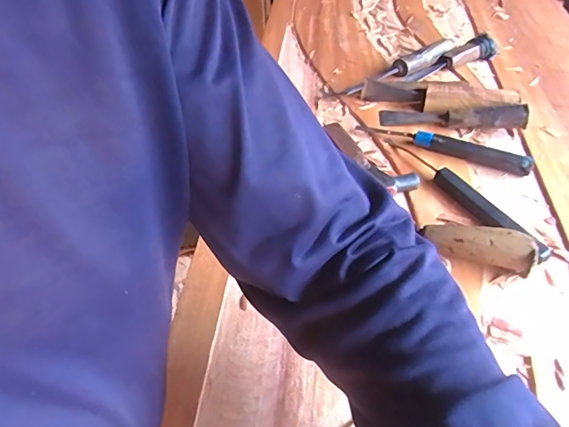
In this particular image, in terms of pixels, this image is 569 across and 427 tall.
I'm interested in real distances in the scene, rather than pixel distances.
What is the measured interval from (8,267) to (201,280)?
0.930 ft

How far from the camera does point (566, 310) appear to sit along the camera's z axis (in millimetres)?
421

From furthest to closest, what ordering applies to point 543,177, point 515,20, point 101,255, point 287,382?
point 515,20 > point 543,177 > point 287,382 > point 101,255

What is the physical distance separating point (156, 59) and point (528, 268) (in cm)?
40.1

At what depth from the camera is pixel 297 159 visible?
0.241m

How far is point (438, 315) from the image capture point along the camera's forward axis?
0.245 metres

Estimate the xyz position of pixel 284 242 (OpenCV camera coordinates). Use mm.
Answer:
(0, 17, 257)

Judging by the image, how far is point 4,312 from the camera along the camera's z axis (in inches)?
7.26

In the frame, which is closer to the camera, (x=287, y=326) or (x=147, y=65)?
(x=147, y=65)

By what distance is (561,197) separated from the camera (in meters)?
0.518

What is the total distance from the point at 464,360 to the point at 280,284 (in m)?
0.112

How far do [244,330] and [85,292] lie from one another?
0.754 feet

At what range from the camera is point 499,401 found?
216 mm

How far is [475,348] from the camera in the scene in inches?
9.26

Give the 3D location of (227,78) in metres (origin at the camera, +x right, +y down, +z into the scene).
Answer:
(-0.027, -0.065, 0.211)

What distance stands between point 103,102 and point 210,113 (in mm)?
50

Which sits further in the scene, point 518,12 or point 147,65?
point 518,12

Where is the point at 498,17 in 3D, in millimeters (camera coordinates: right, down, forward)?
(409, -374, 833)

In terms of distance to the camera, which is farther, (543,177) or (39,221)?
(543,177)

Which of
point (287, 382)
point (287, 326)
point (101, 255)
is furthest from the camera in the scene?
point (287, 382)

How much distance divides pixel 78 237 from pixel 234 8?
0.137 meters

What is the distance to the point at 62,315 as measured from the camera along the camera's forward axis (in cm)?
20.5

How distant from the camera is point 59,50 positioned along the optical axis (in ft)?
0.557
